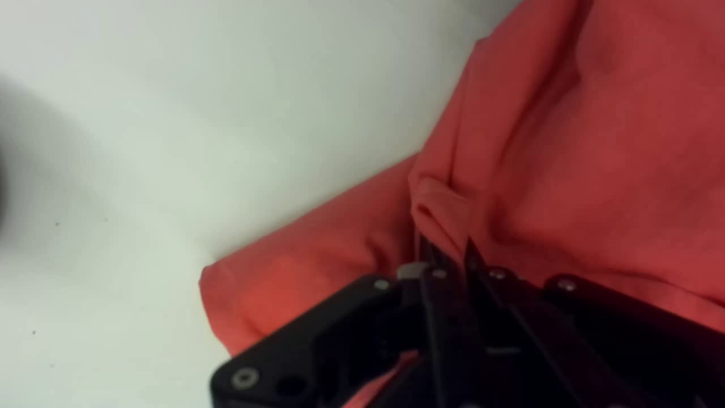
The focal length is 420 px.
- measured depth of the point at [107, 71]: 0.203 m
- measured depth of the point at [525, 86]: 0.160 m
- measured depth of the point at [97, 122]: 0.208 m
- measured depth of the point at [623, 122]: 0.154 m
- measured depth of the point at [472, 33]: 0.194 m
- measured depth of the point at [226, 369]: 0.089 m
